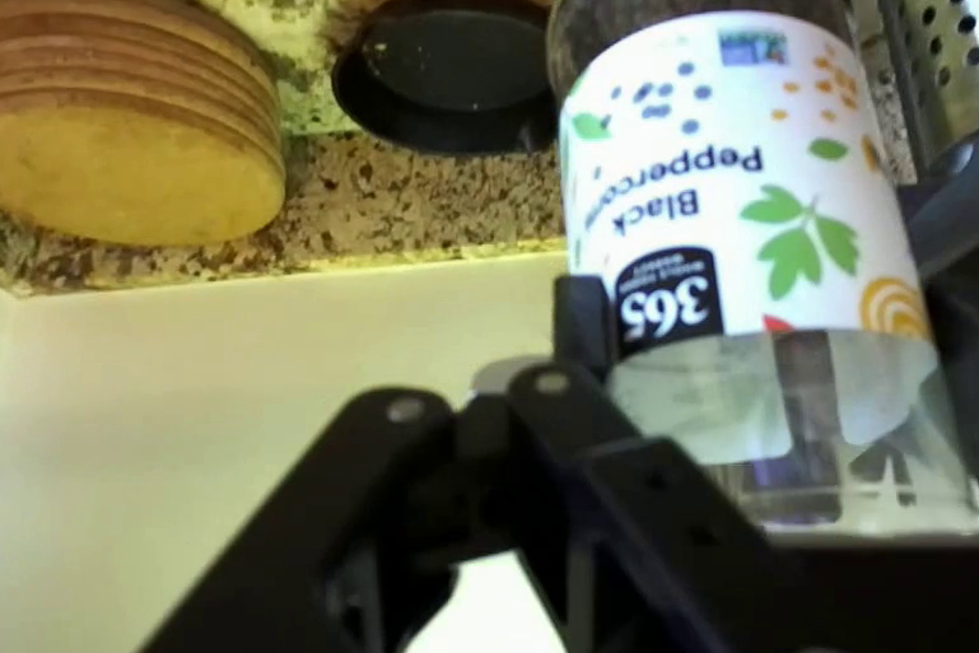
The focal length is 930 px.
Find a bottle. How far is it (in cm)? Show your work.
Position in the image: (728, 191)
Edge pixels: (604, 285), (899, 208)
Apparent size = sqrt((899 - 604)^2 + (285 - 208)^2) = 305 px
Physical size: about 5.2 cm
Distance from the camera = focal length * physical size / apparent size = 930 * 5.2 / 305 = 15.9 cm
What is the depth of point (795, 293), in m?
0.141
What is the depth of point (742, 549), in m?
0.085
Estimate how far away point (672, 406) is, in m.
0.140
